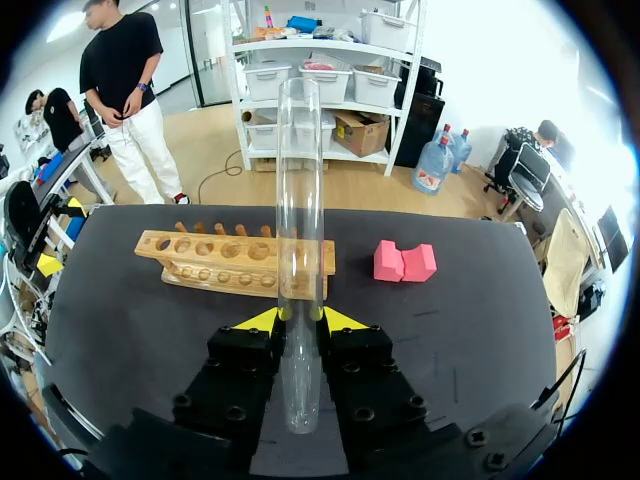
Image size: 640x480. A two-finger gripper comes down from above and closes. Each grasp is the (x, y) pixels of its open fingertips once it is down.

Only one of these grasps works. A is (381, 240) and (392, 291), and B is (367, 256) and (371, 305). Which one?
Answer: A

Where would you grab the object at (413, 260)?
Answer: [[399, 247], [403, 286]]

